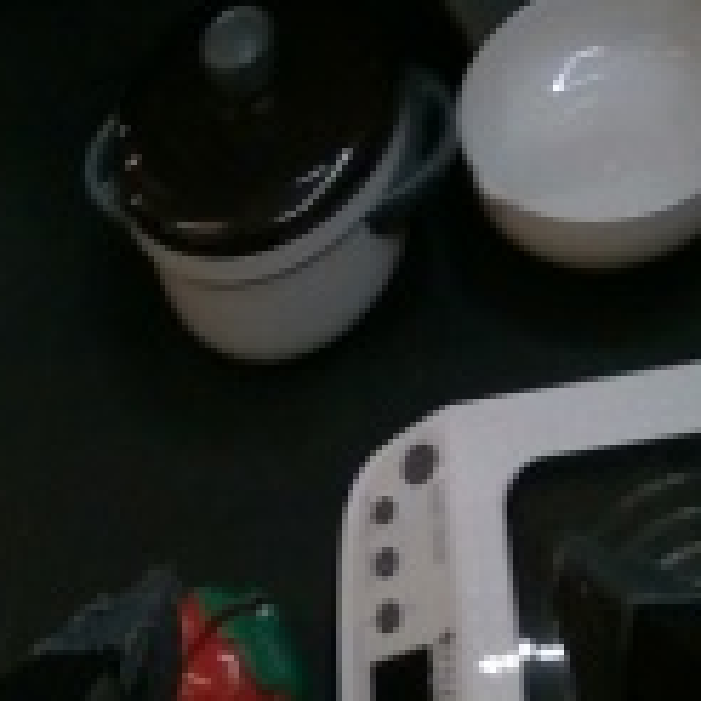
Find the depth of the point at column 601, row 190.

37.4 centimeters

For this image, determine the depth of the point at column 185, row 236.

33.3 centimeters

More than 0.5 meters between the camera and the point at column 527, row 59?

no

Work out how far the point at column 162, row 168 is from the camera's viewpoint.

34.1 centimeters

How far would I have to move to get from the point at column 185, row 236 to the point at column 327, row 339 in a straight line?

6.5 centimeters

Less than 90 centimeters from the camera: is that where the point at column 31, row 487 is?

yes

